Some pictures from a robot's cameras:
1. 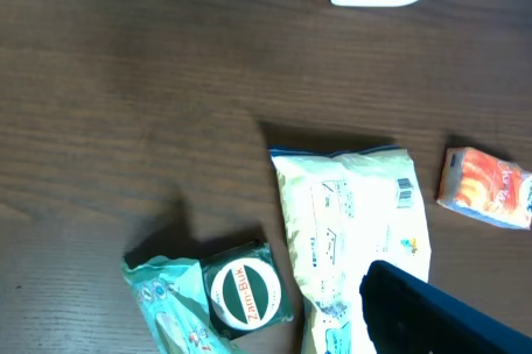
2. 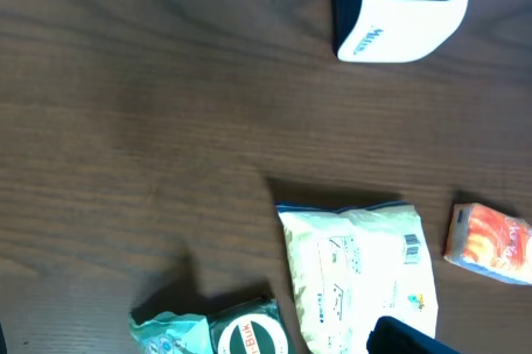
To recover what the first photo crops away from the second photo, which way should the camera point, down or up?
Up
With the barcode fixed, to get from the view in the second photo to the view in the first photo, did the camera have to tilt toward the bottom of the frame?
Yes
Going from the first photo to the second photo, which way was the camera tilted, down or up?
Up
